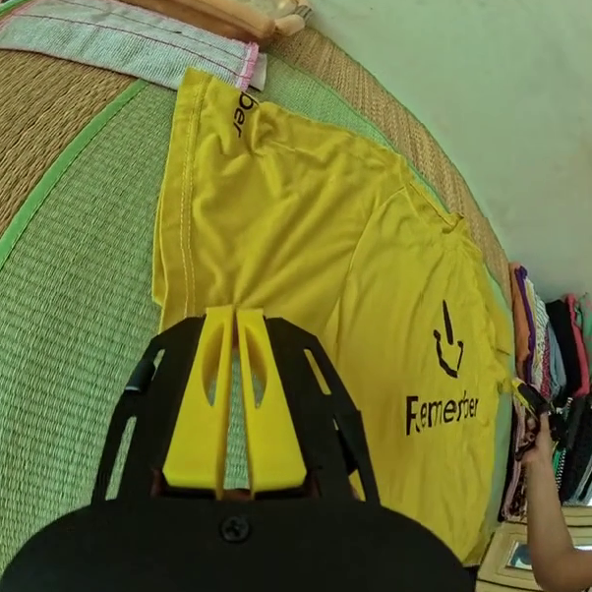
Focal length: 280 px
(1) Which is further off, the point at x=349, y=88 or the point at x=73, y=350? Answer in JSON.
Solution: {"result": "point at x=349, y=88"}
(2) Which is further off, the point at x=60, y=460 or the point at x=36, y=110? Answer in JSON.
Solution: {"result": "point at x=36, y=110"}
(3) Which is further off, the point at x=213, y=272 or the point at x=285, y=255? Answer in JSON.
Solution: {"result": "point at x=285, y=255"}
